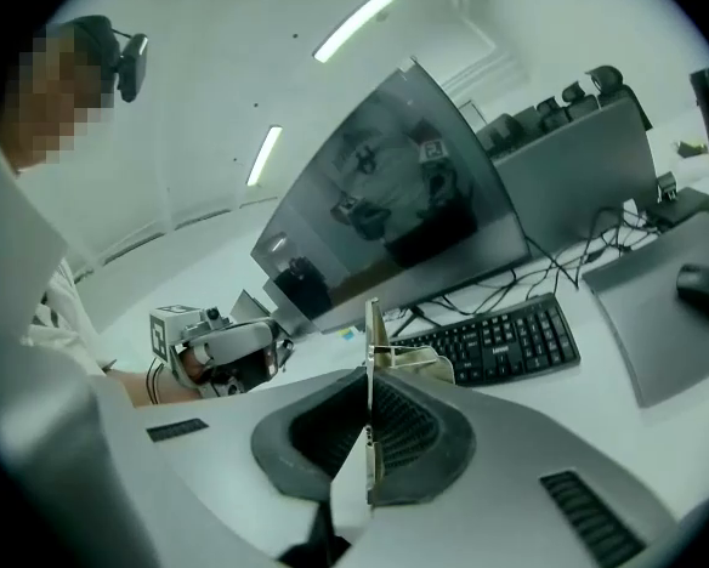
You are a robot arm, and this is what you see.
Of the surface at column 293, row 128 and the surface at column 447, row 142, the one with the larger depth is the surface at column 293, row 128.
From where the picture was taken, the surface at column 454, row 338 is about 0.33 metres away.
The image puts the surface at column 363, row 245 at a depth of 0.37 metres.
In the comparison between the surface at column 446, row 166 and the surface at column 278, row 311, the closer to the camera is the surface at column 446, row 166.
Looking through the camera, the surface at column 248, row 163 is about 2.82 metres away.
